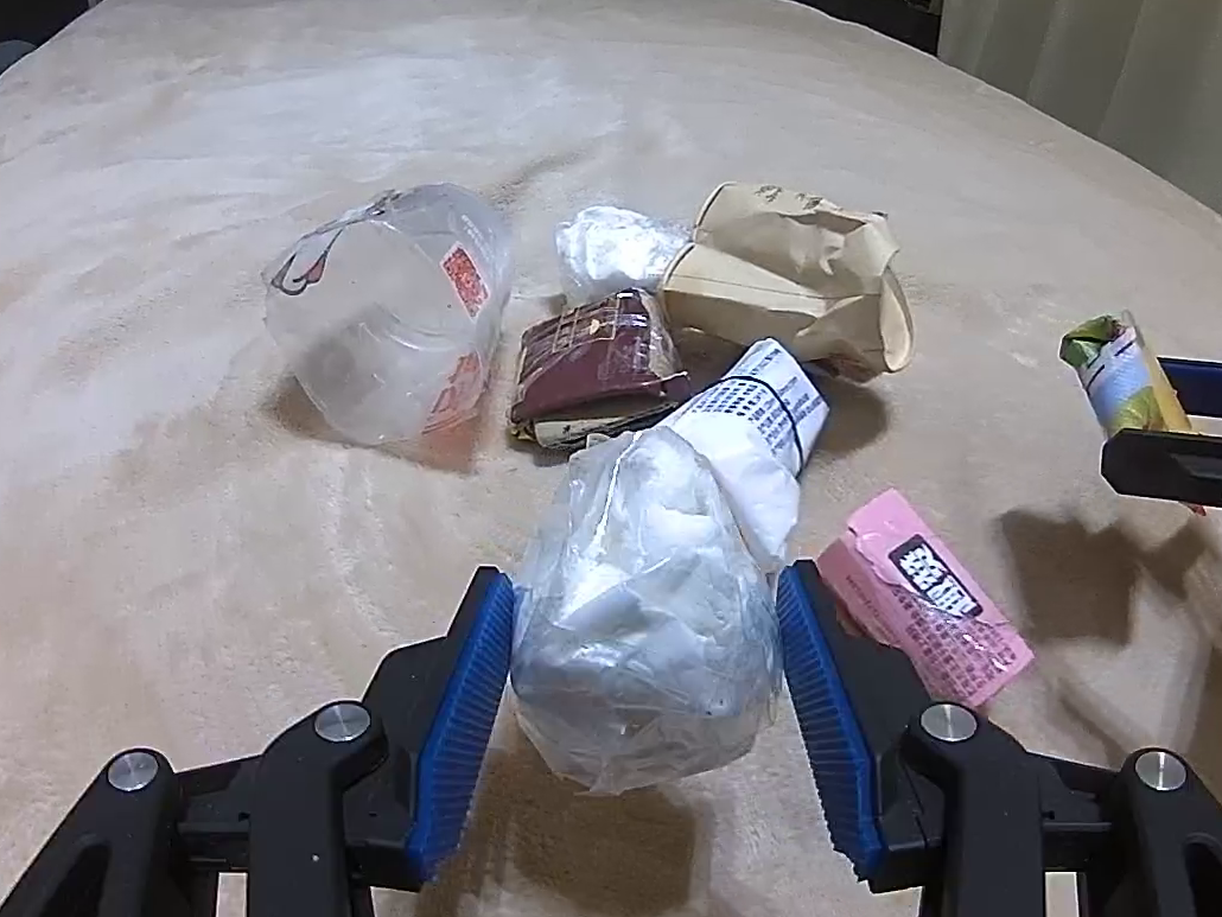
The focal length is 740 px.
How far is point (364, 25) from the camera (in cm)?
74.9
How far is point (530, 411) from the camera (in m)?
0.229
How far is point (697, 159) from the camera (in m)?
0.448
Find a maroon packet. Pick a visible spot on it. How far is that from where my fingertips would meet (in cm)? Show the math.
Where the fingertips would meet: at (649, 598), depth ≈ 13.1 cm
Maroon packet: at (597, 367), depth ≈ 23.3 cm
Forward = object depth − fingertip depth = 23.3 − 13.1 = 10.2 cm
Right of the fingertips ≈ -1.7 cm
Down from the fingertips ≈ -4.7 cm
Distance = √(forward² + right² + down²) = √(10.2² + (-1.7)² + (-4.7)²) = 11.4 cm
